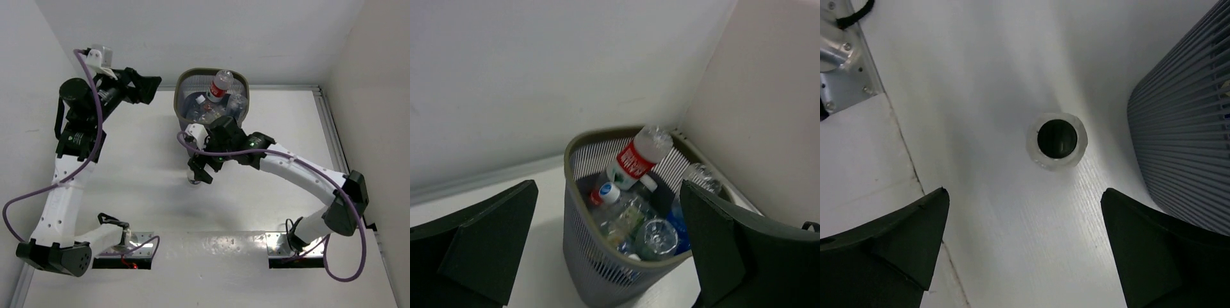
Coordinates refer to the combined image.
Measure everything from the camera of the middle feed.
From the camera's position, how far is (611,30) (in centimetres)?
63.1

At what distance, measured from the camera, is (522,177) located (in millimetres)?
710

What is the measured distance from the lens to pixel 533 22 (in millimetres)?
522

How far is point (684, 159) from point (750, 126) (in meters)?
0.510

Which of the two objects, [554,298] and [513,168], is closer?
[554,298]

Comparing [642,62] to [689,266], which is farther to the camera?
[642,62]

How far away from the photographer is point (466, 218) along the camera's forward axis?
8.8 cm

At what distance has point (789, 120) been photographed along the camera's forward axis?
76.1 centimetres

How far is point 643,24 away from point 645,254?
58.0 centimetres

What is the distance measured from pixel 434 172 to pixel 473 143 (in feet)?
0.399

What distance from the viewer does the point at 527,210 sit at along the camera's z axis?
0.449 feet

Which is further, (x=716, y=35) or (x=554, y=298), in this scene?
(x=716, y=35)

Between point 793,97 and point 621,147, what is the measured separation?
58.5cm

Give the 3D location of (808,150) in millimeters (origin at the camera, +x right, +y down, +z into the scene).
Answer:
(569, -11, 741)

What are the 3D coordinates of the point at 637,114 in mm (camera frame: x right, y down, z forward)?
(72, -144, 916)

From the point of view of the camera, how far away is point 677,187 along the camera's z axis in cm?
51.8

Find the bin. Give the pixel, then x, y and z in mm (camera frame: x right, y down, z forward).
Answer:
(602, 269), at (-22, 167, 361)

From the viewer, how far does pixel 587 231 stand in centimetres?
35.2
